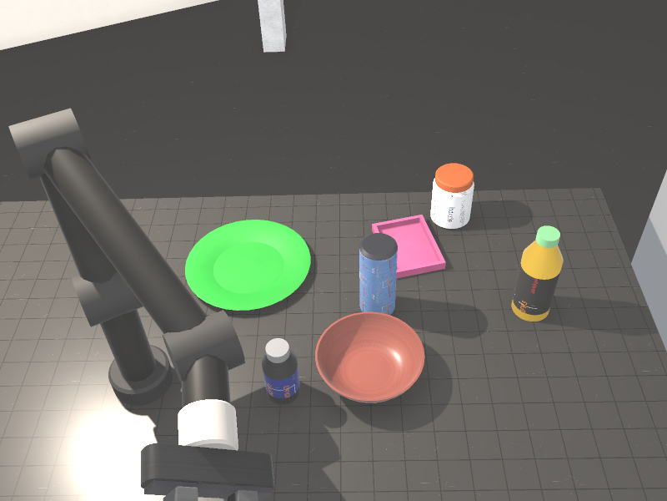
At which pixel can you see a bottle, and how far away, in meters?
(280, 372), 0.907 meters

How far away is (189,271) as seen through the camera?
1.116m

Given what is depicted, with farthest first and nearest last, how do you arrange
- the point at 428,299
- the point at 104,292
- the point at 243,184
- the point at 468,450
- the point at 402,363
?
the point at 243,184, the point at 428,299, the point at 402,363, the point at 468,450, the point at 104,292

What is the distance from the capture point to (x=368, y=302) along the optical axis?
1.028 m

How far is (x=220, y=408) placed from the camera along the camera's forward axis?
0.689m

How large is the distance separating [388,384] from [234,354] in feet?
0.987

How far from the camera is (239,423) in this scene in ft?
3.073

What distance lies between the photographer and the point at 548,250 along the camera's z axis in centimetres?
95.5

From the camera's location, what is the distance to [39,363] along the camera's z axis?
3.337 ft

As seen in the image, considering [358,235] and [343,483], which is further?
[358,235]

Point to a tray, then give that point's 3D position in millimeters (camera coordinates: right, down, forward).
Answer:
[413, 245], at (130, -8, 1156)

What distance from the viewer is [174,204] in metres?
1.254

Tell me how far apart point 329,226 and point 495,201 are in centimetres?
29.4

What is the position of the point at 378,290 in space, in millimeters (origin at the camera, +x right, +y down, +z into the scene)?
(63, 56, 1003)

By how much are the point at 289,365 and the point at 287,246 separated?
290mm

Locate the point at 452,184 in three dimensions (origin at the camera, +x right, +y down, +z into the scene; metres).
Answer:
(0.188, -0.105, 1.120)

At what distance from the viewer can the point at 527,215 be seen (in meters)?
1.204

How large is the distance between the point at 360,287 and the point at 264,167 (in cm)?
177.7

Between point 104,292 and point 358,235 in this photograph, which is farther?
point 358,235

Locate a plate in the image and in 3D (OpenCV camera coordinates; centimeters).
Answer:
(248, 265), at (-13.7, 2.3, 113.6)
